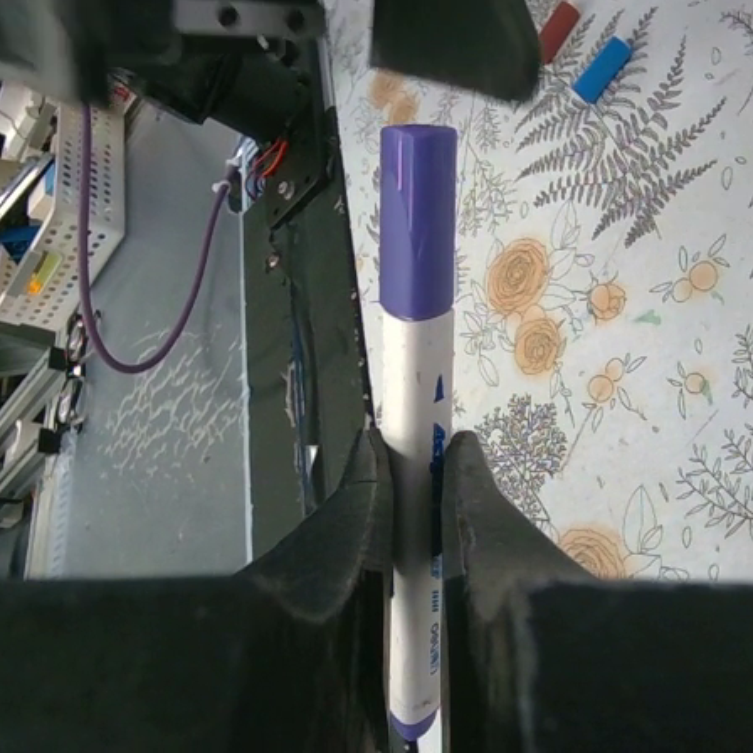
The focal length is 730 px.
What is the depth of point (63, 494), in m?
0.754
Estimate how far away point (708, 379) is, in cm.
27.3
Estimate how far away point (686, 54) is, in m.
0.319
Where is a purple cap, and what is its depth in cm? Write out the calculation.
Location: (419, 147)
Edge pixels: (415, 320), (420, 125)
Apparent size = sqrt((420 - 415)^2 + (320 - 125)^2) = 195 px
True size ≈ 3.1 cm
Distance from the camera = focal length * true size / apparent size = 730 * 3.1 / 195 = 11.6 cm
